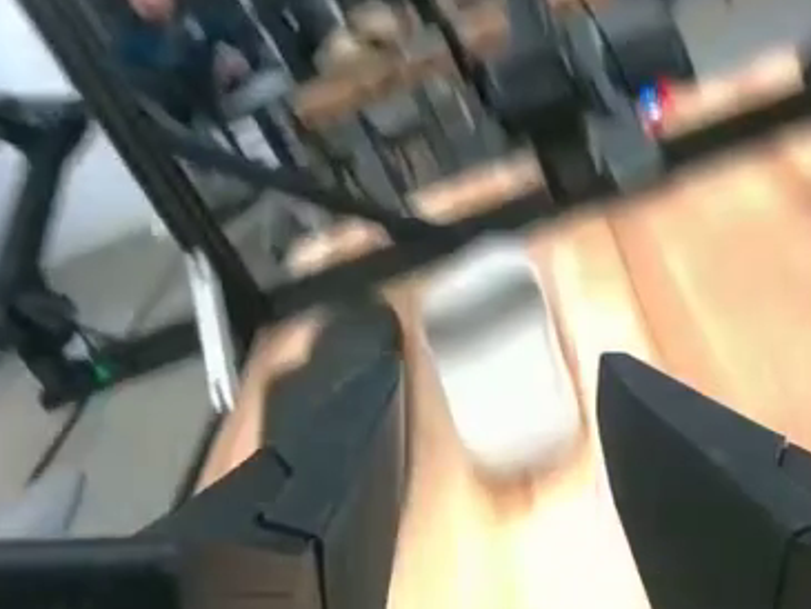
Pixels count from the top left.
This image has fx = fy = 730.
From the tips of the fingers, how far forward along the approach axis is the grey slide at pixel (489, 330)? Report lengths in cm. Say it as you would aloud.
forty centimetres
